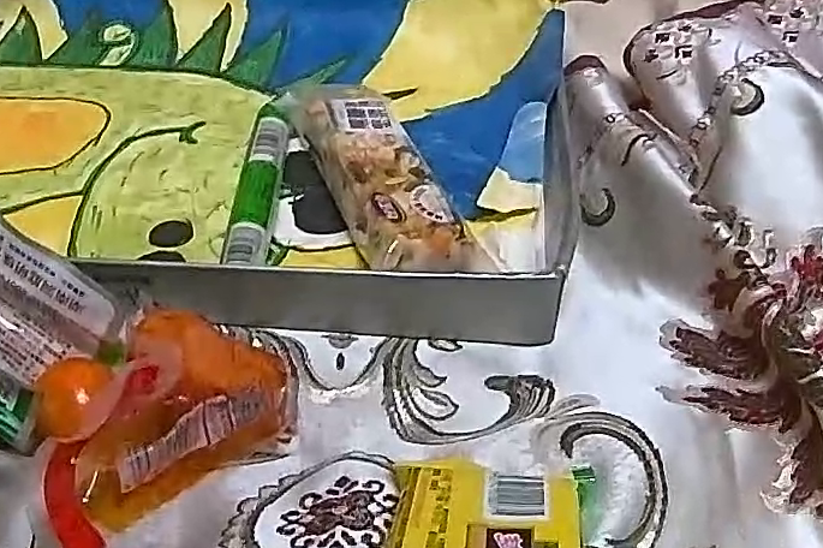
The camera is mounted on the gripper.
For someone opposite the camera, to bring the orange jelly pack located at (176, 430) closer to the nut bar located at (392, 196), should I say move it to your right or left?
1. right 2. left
2. left
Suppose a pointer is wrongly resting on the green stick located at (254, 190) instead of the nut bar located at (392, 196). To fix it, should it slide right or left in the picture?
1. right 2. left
1. right
